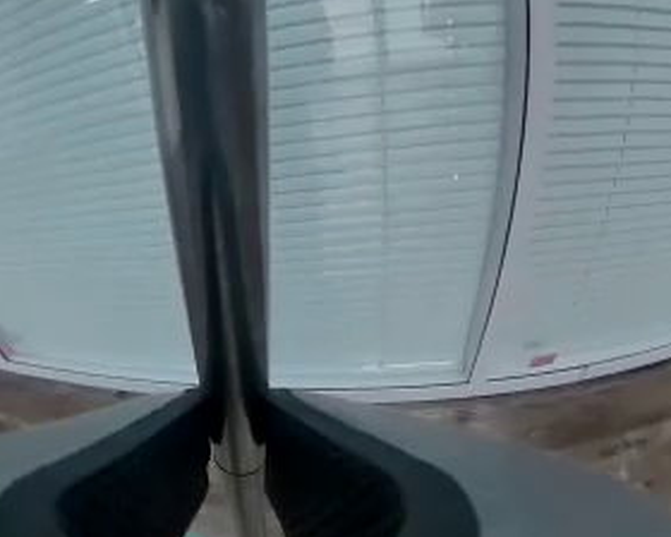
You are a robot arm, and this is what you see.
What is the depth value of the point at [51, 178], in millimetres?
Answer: about 386 millimetres
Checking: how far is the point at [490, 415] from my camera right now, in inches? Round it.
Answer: about 26 inches
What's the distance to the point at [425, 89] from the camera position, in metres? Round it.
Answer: about 0.36 metres
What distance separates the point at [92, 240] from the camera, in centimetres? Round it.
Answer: about 45 centimetres
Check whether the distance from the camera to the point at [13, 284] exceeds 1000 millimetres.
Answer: no
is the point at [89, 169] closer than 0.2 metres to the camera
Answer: no
